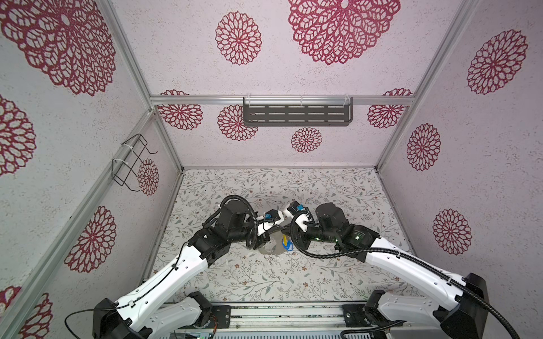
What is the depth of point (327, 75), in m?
0.886
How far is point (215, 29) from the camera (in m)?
0.758
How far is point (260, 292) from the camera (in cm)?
81.3
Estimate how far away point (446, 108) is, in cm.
80.5
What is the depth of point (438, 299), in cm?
43.6
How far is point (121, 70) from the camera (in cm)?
79.0
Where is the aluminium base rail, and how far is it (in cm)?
(292, 317), 76.9 cm
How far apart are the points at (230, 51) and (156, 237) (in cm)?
88.3
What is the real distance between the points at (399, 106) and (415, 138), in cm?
16.7
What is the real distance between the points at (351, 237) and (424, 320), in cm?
26.3
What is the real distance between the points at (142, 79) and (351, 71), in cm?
86.7
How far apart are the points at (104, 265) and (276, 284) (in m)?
0.609
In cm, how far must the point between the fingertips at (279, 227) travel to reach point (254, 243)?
10.6
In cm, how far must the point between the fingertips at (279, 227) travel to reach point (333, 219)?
21.2
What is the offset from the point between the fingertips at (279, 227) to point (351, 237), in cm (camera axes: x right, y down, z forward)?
17.6, -0.6, -16.2
